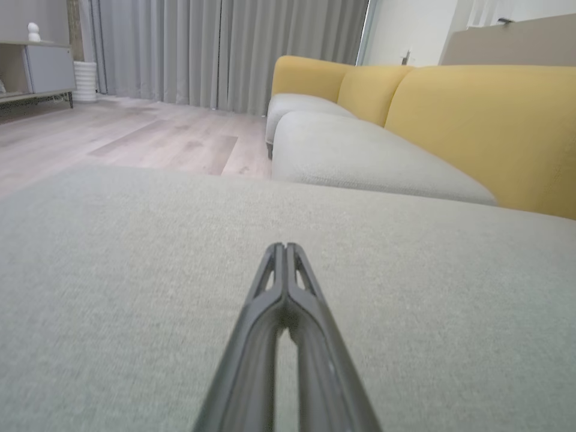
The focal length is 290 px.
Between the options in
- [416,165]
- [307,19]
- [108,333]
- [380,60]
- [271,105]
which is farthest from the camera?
[307,19]

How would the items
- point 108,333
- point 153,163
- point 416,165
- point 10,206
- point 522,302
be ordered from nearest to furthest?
point 108,333 → point 522,302 → point 10,206 → point 416,165 → point 153,163

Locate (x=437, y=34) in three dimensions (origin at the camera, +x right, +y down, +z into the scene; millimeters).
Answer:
(897, -1090, 1777)

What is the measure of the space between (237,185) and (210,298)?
240 mm

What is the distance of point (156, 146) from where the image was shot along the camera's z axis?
72.30 inches

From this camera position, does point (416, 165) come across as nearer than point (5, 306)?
No

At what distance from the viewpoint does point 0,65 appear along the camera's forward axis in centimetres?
188.4

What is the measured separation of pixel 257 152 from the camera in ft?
6.695

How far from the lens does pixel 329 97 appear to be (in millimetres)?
2702

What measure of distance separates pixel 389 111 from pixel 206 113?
6.968 feet

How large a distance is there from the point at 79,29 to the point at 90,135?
1.591m

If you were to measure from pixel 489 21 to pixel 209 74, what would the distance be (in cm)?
273.2

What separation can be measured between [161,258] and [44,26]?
3.280 metres

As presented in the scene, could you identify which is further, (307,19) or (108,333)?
(307,19)

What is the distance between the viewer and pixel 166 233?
28.4 cm

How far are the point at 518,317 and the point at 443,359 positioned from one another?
0.100 metres

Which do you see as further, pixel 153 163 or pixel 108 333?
pixel 153 163

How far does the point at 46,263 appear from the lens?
0.228m

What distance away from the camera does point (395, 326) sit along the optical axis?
219mm

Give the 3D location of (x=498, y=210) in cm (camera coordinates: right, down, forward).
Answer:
(36.6, -0.9, 50.8)

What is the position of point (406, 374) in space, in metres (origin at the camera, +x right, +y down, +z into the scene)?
(0.078, 0.104, 0.188)

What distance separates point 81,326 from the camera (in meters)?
0.182

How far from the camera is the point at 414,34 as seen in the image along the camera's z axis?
2065mm
